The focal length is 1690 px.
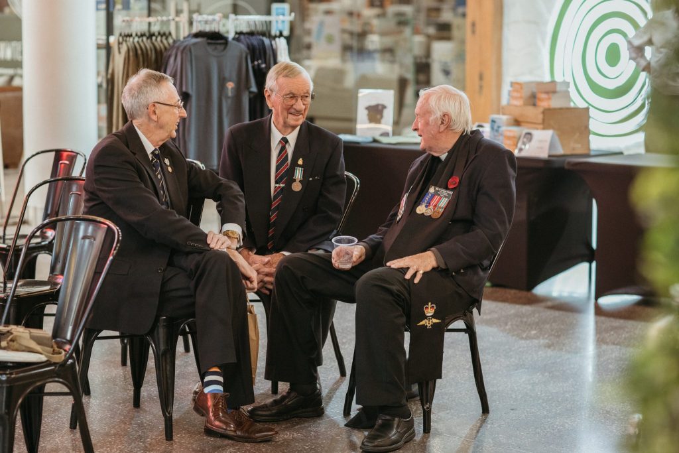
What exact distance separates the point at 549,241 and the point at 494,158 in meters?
4.46

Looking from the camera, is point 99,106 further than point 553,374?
Yes

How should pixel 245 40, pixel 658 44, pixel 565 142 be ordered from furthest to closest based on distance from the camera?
pixel 245 40, pixel 565 142, pixel 658 44

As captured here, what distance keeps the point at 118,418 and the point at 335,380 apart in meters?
1.25

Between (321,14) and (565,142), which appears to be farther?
(321,14)

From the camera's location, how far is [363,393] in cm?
574

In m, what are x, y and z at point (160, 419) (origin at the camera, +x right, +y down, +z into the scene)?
(-0.67, 0.72, 6.36)

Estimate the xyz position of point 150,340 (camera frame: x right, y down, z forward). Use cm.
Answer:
(-66, 40, 589)

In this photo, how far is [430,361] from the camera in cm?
585

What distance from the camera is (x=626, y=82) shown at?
42.3 ft

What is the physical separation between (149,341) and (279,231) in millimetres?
1310

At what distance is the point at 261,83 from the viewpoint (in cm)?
1366

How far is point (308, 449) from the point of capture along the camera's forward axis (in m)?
5.82

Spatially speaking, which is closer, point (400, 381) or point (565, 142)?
point (400, 381)

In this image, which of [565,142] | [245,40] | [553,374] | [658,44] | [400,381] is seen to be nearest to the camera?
[658,44]

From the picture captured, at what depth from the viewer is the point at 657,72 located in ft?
4.01

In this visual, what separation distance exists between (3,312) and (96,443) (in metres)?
0.56

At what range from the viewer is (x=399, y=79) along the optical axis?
18.7 meters

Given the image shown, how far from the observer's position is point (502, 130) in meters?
10.6

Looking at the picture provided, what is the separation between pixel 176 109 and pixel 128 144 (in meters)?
0.25

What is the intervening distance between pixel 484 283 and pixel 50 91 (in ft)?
22.3

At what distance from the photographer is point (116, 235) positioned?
5.05 meters

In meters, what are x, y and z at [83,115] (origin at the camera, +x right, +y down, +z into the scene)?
(-1.91, -0.82, 12.59)
